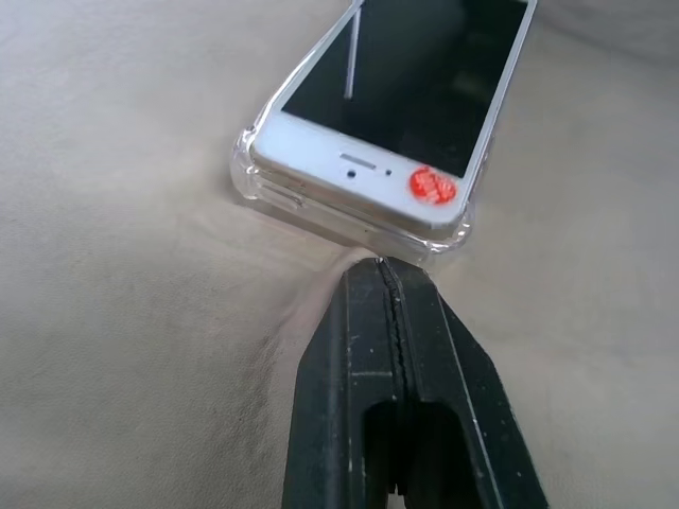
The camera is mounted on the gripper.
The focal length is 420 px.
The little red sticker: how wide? The real width of the little red sticker is roughly 1.2 cm.
